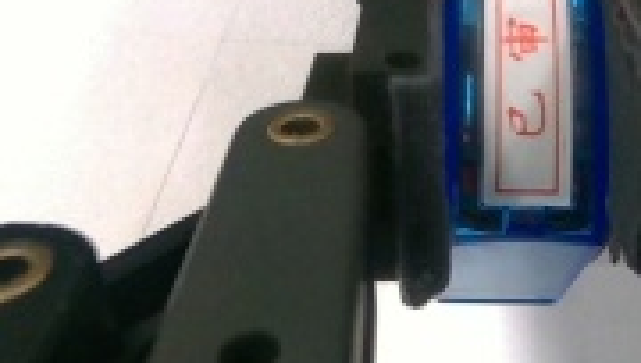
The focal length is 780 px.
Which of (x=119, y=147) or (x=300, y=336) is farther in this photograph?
(x=119, y=147)

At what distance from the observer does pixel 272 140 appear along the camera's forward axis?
0.258 ft

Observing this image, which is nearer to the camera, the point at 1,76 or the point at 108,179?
the point at 108,179

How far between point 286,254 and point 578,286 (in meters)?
0.22

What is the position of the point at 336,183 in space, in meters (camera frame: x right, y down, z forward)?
(0.002, 0.000, 0.072)

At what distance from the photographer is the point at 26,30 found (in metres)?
0.38

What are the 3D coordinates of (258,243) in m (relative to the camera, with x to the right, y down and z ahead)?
(-0.005, 0.005, 0.066)

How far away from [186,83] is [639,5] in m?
0.27

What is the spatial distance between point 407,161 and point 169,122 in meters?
0.26

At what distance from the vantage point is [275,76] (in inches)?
13.34

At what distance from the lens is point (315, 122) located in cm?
8.1

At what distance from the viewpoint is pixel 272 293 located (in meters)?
0.06

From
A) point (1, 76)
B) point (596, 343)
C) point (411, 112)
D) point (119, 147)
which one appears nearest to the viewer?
point (411, 112)

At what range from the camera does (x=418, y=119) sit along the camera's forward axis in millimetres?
82

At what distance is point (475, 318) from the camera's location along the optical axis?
260mm

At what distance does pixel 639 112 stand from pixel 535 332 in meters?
0.18

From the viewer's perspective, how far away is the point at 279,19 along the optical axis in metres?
0.36
